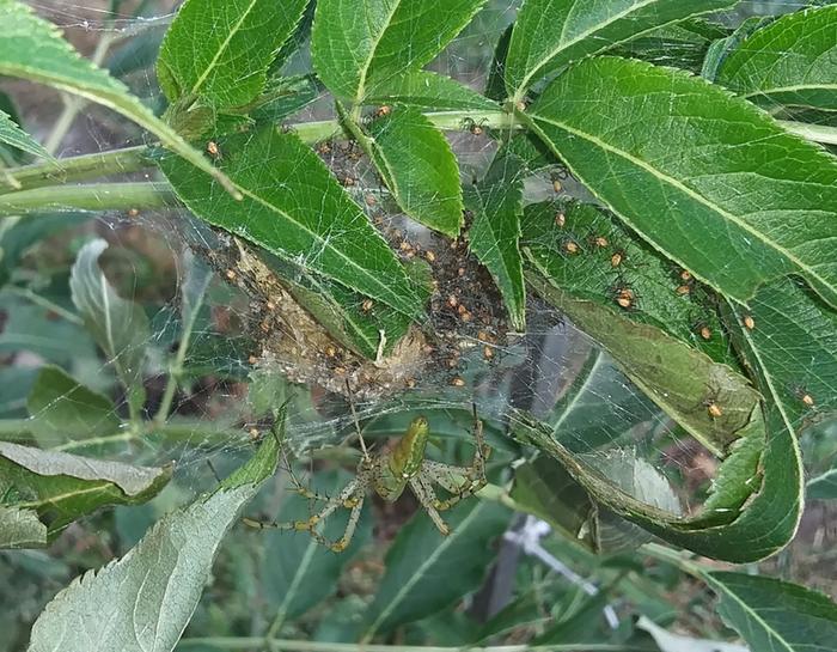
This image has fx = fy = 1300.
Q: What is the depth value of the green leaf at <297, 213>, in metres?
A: It's about 0.214 metres away.
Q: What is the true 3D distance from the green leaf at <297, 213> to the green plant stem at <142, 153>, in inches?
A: Around 1.4 inches, point to point.
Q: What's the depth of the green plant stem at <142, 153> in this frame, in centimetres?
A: Roughly 23.0 centimetres.
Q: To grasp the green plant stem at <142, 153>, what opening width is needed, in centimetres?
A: That'd be about 0.3 centimetres.
